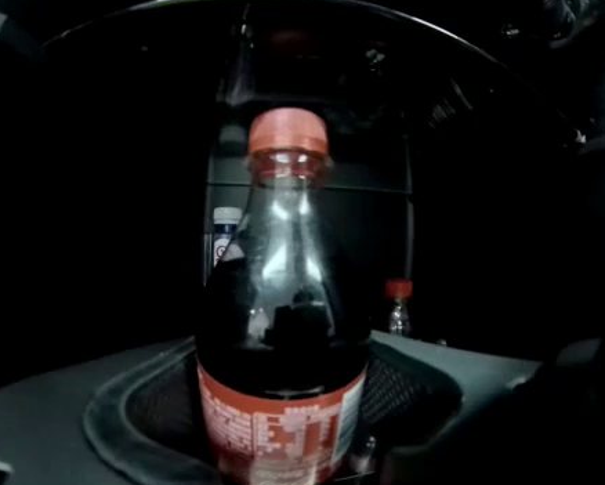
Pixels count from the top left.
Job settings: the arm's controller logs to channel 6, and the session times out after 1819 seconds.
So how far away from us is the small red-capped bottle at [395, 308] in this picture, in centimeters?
21.1 cm

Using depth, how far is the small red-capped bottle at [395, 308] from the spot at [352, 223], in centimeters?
11.9 cm

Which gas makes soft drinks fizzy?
Carbon dioxide

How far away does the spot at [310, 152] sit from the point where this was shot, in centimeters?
9.8 cm

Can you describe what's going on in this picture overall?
The view is very dark, with a bottle of dark liquid standing upright in the foreground. Behind it are a couple of smaller-looking bottles in front of a dark panel. A grey surface with a textured, recessed area runs along the bottom.

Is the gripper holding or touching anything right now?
Can't tell; a bottle is right in front of it

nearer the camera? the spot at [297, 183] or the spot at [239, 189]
The spot at [297, 183]

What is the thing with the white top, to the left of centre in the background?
A white-capped bottle

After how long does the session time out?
The session times out after 1819 seconds.

